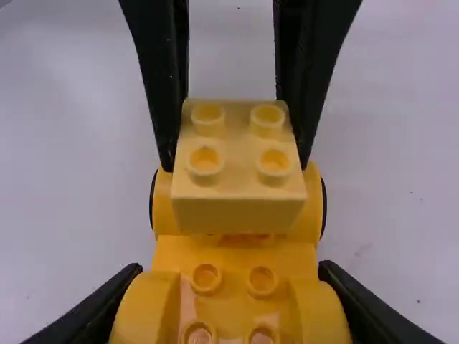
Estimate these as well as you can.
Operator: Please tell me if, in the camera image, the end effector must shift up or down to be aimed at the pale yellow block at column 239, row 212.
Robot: Up
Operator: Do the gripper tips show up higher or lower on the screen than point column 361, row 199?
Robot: Lower
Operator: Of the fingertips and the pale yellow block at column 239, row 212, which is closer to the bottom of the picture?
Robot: The fingertips
